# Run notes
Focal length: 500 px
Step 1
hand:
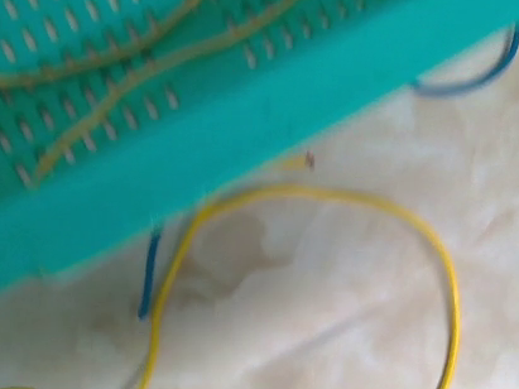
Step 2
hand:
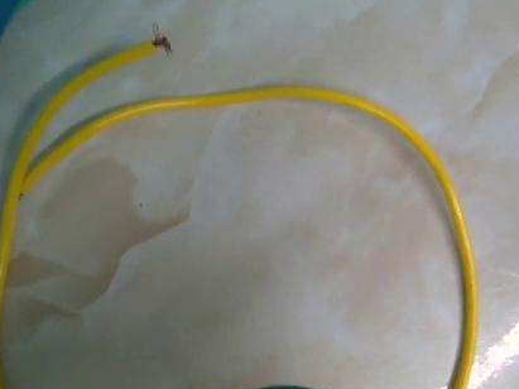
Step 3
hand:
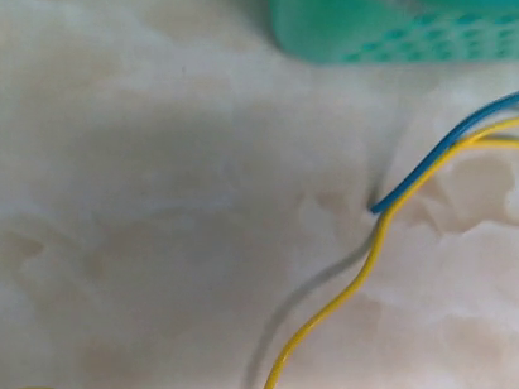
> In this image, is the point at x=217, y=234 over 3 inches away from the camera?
yep
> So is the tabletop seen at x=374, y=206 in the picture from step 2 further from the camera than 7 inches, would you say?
nope
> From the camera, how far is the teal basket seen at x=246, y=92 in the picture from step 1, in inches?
Close to 3.6 inches.
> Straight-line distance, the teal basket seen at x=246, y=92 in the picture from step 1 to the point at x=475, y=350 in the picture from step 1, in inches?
Just about 6.2 inches.
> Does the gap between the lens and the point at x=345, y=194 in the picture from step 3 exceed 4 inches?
yep
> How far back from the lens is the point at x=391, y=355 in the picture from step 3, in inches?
The point at x=391, y=355 in the picture from step 3 sits about 6.3 inches away.
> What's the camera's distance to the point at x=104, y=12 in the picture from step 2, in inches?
Close to 5.0 inches.
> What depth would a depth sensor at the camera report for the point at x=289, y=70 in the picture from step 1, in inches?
3.7 inches, roughly.
